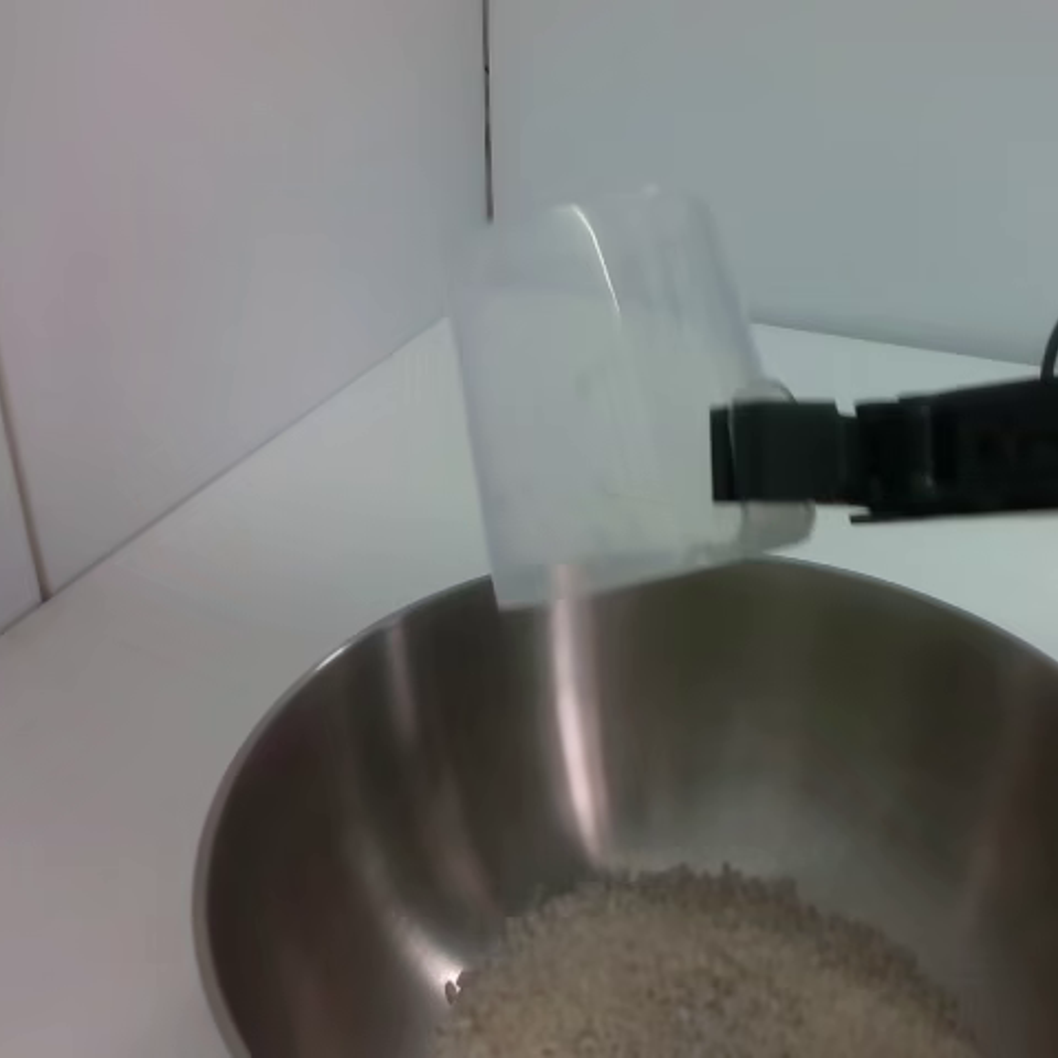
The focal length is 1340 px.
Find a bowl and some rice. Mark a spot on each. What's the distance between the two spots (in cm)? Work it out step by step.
Bowl: pixel (823, 728), depth ≈ 38.4 cm
Rice: pixel (677, 964), depth ≈ 36.6 cm
Difference in the image plane ≈ 7.4 cm
Depth difference = 38.4 − 36.6 = 1.8 cm
Straight-line distance = √(difference in the image plane² + depth difference²) = √(7.4² + 1.8²) = 7.6 cm
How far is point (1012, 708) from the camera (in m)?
0.350
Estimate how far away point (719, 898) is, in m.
0.383
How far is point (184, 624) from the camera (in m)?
0.508
